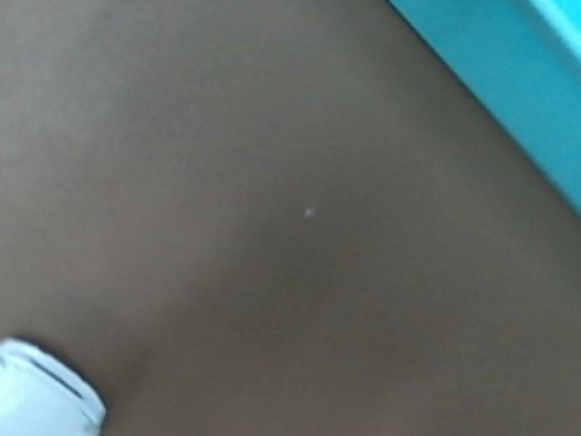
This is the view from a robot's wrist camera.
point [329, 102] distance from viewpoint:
34.6 cm
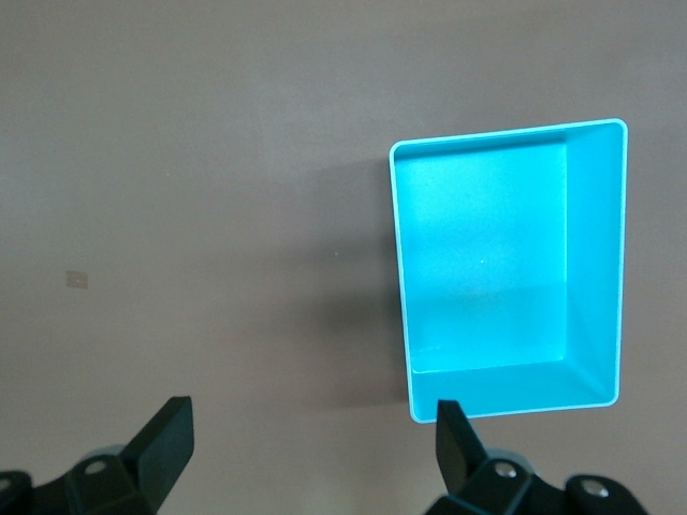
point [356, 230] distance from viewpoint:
53.8 cm
